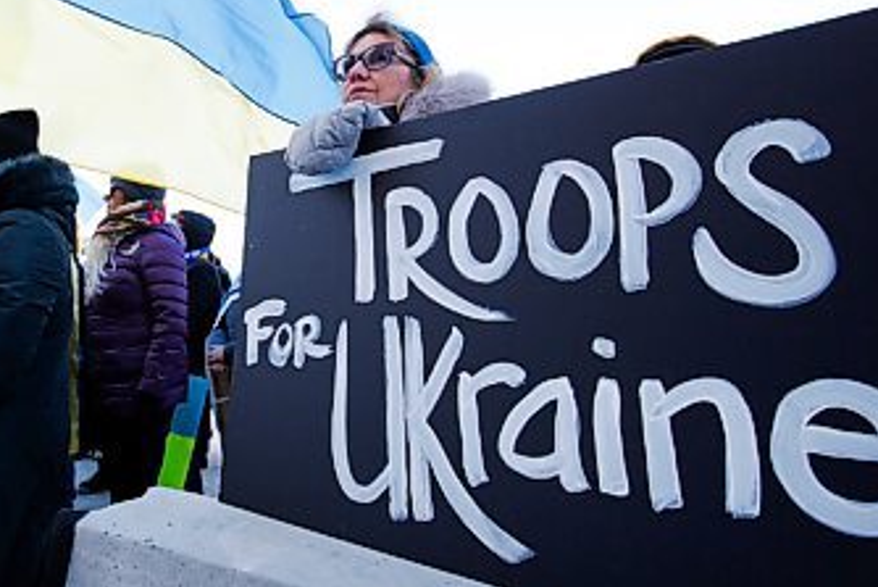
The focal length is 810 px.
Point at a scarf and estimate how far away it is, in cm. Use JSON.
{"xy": [114, 235], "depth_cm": 307.0}
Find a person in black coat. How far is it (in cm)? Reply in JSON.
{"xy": [201, 319], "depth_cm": 408.7}
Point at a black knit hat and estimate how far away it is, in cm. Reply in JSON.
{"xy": [1, 135], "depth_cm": 212.3}
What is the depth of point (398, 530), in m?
1.28
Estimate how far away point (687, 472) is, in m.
1.11
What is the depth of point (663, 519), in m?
1.12
